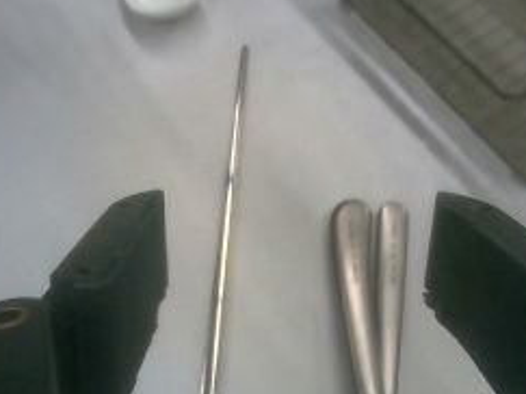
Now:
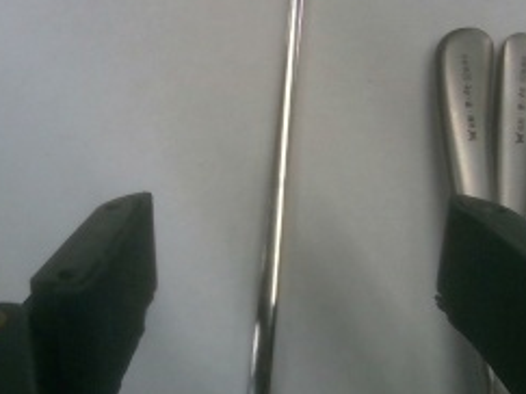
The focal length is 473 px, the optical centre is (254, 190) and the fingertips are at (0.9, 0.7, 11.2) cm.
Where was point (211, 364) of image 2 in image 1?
out of view
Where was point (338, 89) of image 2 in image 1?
[261, 244]
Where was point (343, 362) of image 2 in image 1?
out of view
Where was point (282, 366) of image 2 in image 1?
out of view
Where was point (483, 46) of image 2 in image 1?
[365, 212]
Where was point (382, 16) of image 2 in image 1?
[292, 190]
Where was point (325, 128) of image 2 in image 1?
[251, 274]
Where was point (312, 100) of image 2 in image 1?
[242, 252]
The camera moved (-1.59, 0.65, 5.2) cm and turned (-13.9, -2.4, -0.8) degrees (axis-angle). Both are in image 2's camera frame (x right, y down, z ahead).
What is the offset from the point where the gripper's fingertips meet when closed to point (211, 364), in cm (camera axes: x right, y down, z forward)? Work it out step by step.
In image 1: out of view, so can't triangulate
Estimated depth ≈ 13.7 cm
Right of the camera = (x - centre x) * depth / focal length = (211 - 254) * 13.7 / 473 = -1.2 cm
Down from the camera = (y - centre y) * depth / focal length = (364 - 190) * 13.7 / 473 = 5.0 cm
From the fingertips = (right, down, depth) - fingertips = (-1.2, 5.0, 13.7) - (0.9, 0.7, 11.2) = (-2.1, 4.3, 2.5) cm
Between the fingers? no
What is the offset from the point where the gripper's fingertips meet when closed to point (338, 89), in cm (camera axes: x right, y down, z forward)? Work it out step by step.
In image 1: (261, 244)
Lens distortion: small
Corrected for the turn = (261, 244) rotated by (13.9, 2.4, 0.8) degrees = (281, 129)
Disparity in x = 281 - 338 = -57 px
Pixels from centre = 281 - 254 = 27 px
Depth = (focal length * move right - pixels from centre * move ahead) / disparity = (473 * (-1.59) - 27 * 5.2) / (-57) = (-752.07 - 140.4) / (-57) = -892.47 / (-57) = 15.7 cm
Right of the camera = (x - centre x) * depth / focal length = (338 - 254) * 15.7 / 473 = 2.8 cm
Down from the camera = (y - centre y) * depth / focal length = (89 - 190) * 15.7 / 473 = -3.4 cm
From the fingertips = (right, down, depth) - fingertips = (2.8, -3.4, 15.7) - (0.9, 0.7, 11.2) = (1.9, -4.1, 4.5) cm
Between the fingers? no
